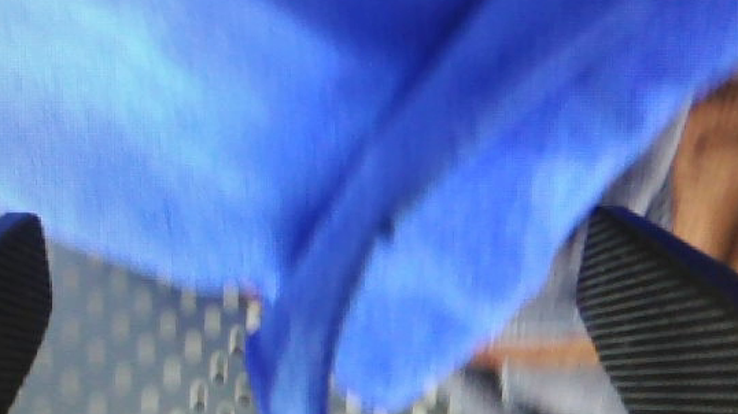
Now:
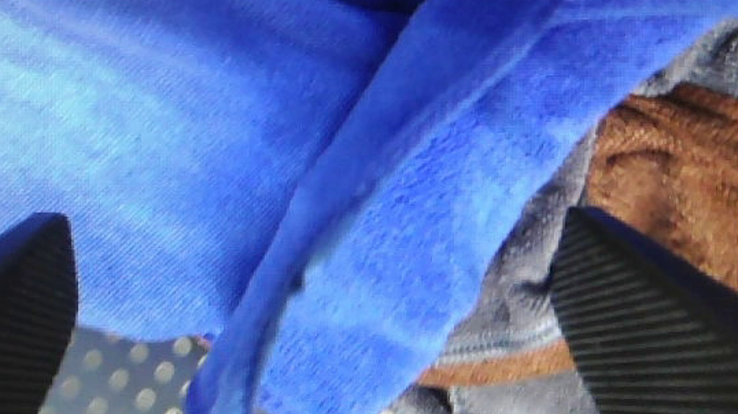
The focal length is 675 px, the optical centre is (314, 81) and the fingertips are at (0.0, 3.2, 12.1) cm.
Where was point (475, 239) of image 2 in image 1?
[552, 211]
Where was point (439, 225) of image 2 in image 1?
[518, 196]
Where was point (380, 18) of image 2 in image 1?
out of view
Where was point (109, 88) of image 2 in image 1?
[181, 24]
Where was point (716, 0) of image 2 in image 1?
out of view
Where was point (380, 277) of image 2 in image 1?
[451, 246]
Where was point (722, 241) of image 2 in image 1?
out of view
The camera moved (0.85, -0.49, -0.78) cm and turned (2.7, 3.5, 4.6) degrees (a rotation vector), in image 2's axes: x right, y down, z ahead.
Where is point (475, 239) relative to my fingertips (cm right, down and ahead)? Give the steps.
Same point in image 1: (552, 211)
Lens distortion: small
Corrected for the turn = (552, 211) rotated by (-2.7, -3.5, -4.6) degrees = (519, 224)
Shift in x = 519 − 475 = 44 px
Pixels from centre = 519 − 314 = 205 px
Depth = (focal length × move right − pixels from centre × move ahead) / shift = (675 × 0.85 − 205 × (-0.78)) / 44 = (573.75 − (-159.9)) / 44 = 733.65 / 44 = 16.7 cm
Right of the camera = (x − centre x) × depth / focal length = (475 − 314) × 16.7 / 675 = 4.0 cm
Down from the camera = (y − centre y) × depth / focal length = (239 − 81) × 16.7 / 675 = 3.9 cm
From the fingertips = (right, down, depth) − fingertips = (4.0, 3.9, 16.7) − (0.0, 3.2, 12.1) = (4.0, 0.7, 4.6) cm
Would the fingertips close on that exact spot? no
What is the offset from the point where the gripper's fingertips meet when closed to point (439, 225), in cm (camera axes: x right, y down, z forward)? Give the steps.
Same point in image 1: (518, 196)
Lens distortion: small
Corrected for the turn = (518, 196) rotated by (-2.7, -3.5, -4.6) degrees = (485, 212)
Shift in x = 485 − 439 = 46 px
Pixels from centre = 485 − 314 = 171 px
Depth = (focal length × move right − pixels from centre × move ahead) / shift = (675 × 0.85 − 171 × (-0.78)) / 46 = (573.75 − (-133.38)) / 46 = 707.13 / 46 = 15.4 cm
Right of the camera = (x − centre x) × depth / focal length = (439 − 314) × 15.4 / 675 = 2.9 cm
Down from the camera = (y − centre y) × depth / focal length = (225 − 81) × 15.4 / 675 = 3.3 cm
From the fingertips = (right, down, depth) − fingertips = (2.9, 3.3, 15.4) − (0.0, 3.2, 12.1) = (2.9, 0.1, 3.3) cm
Would the fingertips close on that exact spot? no
